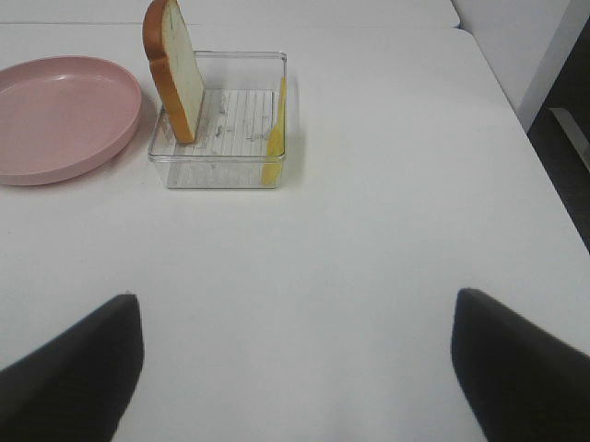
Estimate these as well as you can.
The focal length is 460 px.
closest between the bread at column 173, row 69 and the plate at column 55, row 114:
the bread
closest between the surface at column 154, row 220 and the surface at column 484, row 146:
the surface at column 154, row 220
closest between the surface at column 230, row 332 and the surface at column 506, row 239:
the surface at column 230, row 332
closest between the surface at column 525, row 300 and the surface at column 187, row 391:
the surface at column 187, row 391
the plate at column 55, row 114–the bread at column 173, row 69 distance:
17.6 centimetres
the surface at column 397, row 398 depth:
33.2 centimetres
